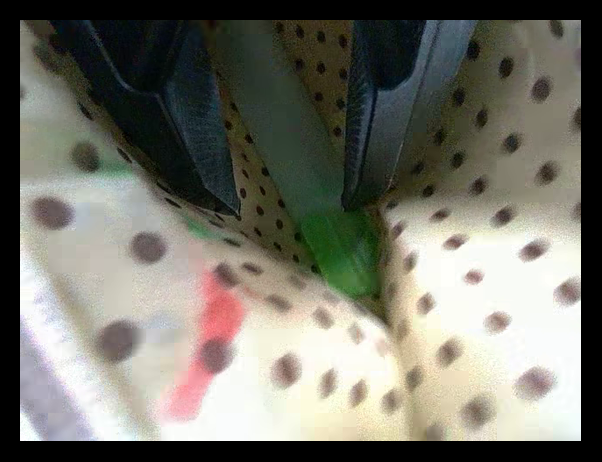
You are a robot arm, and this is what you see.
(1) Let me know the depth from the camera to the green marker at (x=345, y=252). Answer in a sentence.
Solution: That's 9.8 cm.
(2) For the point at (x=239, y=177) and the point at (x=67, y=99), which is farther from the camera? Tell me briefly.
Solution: The point at (x=239, y=177).
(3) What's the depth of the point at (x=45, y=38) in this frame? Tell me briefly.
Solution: Looks like 6.1 cm.
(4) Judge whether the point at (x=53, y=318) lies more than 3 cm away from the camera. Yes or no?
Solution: Yes
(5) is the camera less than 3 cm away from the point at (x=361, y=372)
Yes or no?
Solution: No
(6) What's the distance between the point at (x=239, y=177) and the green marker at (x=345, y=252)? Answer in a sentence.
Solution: They're about 4.3 cm apart.
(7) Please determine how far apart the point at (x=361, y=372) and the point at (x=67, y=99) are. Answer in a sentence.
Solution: It's about 7.3 cm.
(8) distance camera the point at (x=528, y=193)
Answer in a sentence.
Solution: I'd say 6.5 cm.
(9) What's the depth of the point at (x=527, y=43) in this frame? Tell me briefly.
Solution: 6.5 cm.
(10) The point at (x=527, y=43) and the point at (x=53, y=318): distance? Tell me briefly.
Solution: approx 9.2 cm
